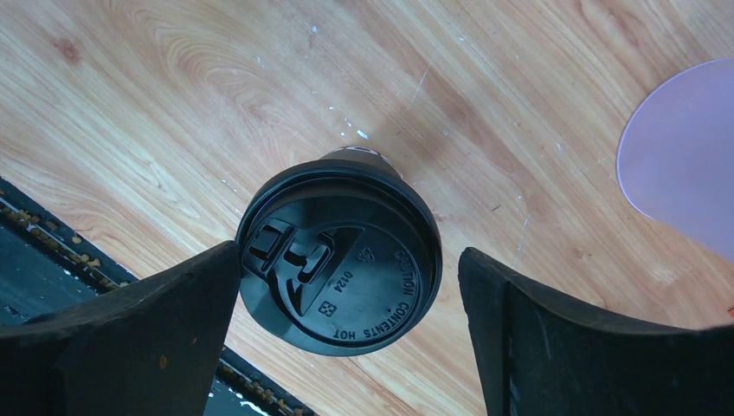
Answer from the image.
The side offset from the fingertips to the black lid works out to 3 millimeters left.
